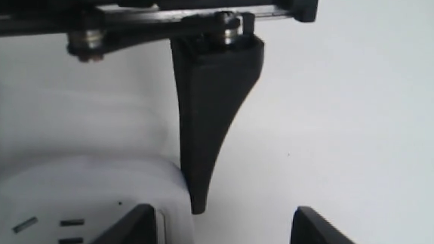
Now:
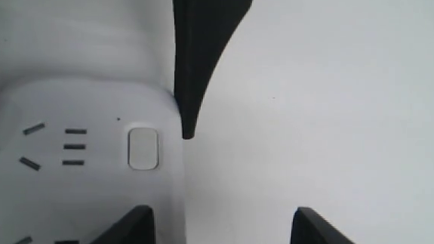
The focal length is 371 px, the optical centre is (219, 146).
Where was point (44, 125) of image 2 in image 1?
[36, 219]
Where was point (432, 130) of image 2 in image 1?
out of view
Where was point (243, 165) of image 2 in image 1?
[261, 231]
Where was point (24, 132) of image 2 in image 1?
[14, 230]
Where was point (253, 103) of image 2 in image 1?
[266, 159]
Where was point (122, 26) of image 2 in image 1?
[123, 89]
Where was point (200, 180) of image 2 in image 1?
out of view
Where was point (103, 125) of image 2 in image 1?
[103, 210]
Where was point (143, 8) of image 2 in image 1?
[143, 68]
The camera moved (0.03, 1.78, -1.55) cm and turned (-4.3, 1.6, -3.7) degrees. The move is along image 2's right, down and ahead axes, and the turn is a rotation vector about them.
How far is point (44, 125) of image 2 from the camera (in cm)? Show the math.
Same point in image 1: (36, 219)
Lens distortion: small
With the camera's turn undone = (36, 219) rotated by (4.3, -1.6, 3.7) degrees = (22, 179)
Parallax in y = 179 - 125 = 54 px
Pixels from centre = 179 - 146 = 33 px
Depth = (focal length * move down - pixels from centre * move ahead) / parallax = (371 * 1.78 - 33 * (-1.55)) / 54 = (660.38 - (-51.15)) / 54 = 711.53 / 54 = 13.2 cm
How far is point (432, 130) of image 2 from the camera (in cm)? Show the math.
Same point in image 1: out of view, so can't triangulate
Depth: about 23.6 cm
